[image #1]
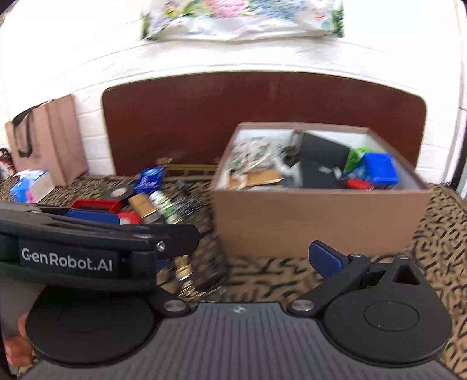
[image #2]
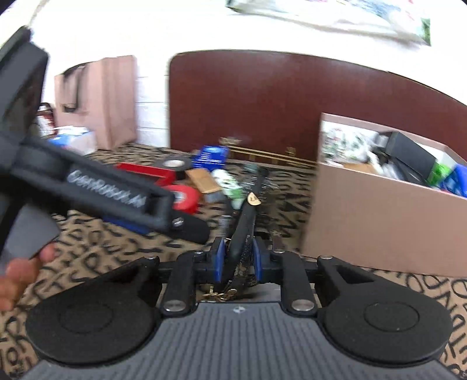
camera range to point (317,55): 14.4 in
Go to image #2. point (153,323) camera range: 1.9 in
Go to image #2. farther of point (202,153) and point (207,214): point (202,153)
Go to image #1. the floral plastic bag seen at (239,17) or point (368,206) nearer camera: point (368,206)
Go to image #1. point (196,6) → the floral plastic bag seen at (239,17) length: 4.1 in
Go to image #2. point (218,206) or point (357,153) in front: point (357,153)
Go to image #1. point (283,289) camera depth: 9.9 in
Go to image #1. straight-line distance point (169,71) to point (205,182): 11.1 in
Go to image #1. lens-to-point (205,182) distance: 19.1 in
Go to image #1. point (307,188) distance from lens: 11.1 in
